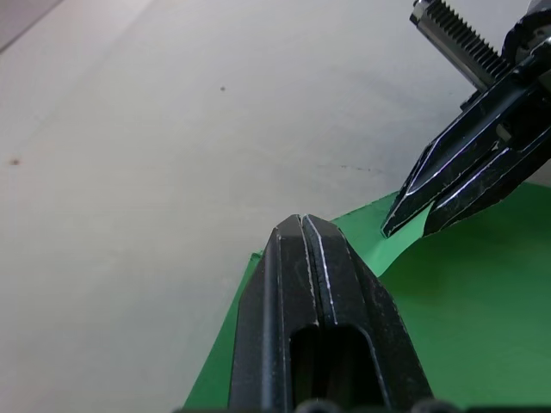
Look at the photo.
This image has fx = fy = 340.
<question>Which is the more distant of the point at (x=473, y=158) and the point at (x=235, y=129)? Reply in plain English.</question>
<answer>Comparing the point at (x=473, y=158) with the point at (x=235, y=129), the object at greater depth is the point at (x=235, y=129).</answer>
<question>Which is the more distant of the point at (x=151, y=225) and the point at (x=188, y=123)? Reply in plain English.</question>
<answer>Comparing the point at (x=151, y=225) with the point at (x=188, y=123), the object at greater depth is the point at (x=188, y=123).</answer>
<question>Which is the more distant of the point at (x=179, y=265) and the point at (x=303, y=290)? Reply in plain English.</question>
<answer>Comparing the point at (x=179, y=265) with the point at (x=303, y=290), the object at greater depth is the point at (x=179, y=265).</answer>
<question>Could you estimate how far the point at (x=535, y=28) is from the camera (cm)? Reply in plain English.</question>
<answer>The distance from the camera to the point at (x=535, y=28) is 11.5 cm.</answer>
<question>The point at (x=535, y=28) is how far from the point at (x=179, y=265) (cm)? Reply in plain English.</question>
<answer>Between the point at (x=179, y=265) and the point at (x=535, y=28), the distance is 15.1 cm.</answer>
